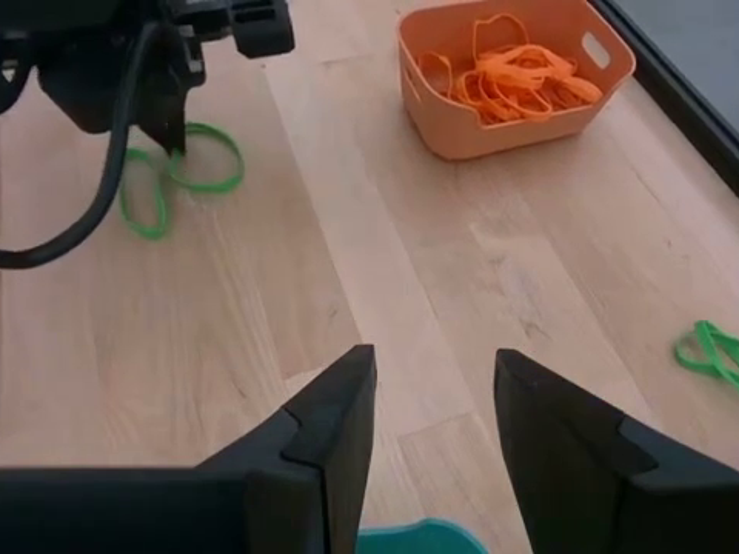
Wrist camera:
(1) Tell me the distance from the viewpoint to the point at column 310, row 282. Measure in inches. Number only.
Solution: 12.0
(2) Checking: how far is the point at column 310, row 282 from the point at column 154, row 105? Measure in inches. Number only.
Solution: 4.9
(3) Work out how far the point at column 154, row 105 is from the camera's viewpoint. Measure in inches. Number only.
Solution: 9.9
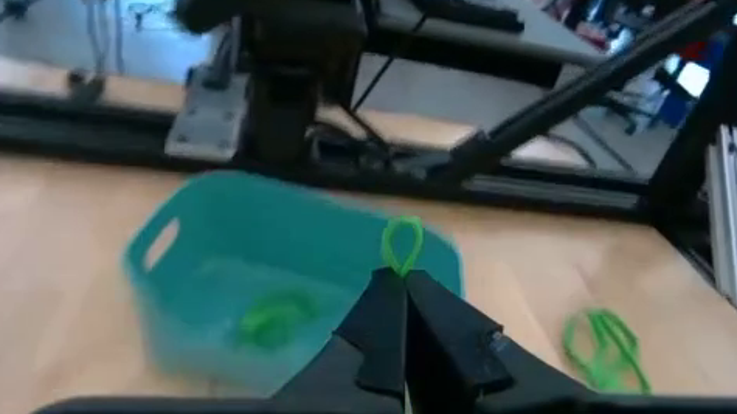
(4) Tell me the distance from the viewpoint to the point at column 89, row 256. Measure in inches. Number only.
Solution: 11.4
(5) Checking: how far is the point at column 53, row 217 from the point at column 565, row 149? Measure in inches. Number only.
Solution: 19.6
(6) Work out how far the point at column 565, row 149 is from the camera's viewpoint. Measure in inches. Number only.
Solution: 22.4
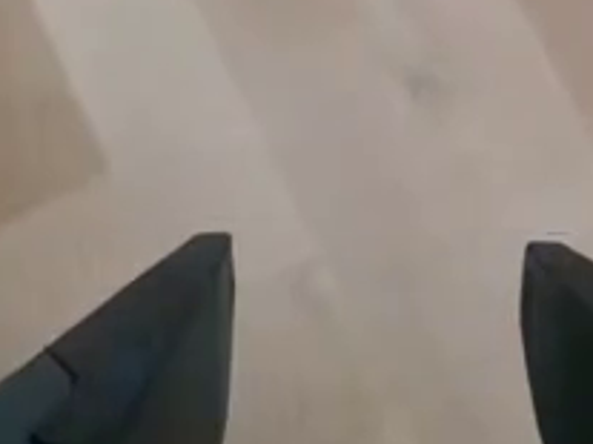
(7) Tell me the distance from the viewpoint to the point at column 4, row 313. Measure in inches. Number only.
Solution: 11.1
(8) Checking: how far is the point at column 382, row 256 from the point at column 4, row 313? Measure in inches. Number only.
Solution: 4.5
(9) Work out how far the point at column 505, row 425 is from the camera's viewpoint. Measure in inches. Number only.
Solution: 10.7
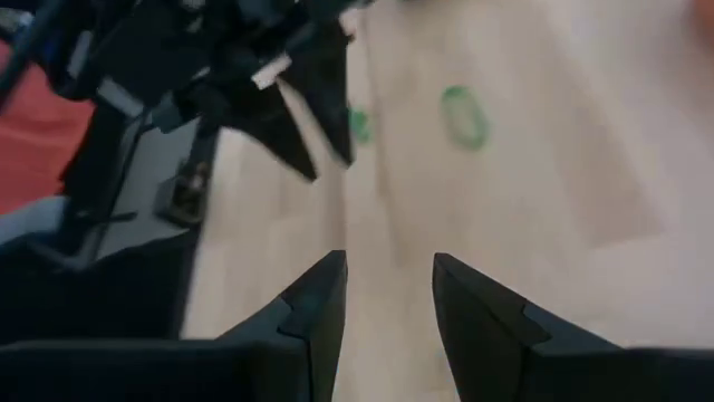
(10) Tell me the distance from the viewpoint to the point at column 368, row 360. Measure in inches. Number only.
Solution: 11.0
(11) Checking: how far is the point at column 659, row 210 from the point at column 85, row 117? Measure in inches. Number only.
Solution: 109.4
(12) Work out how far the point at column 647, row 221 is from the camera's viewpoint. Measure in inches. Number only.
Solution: 9.7
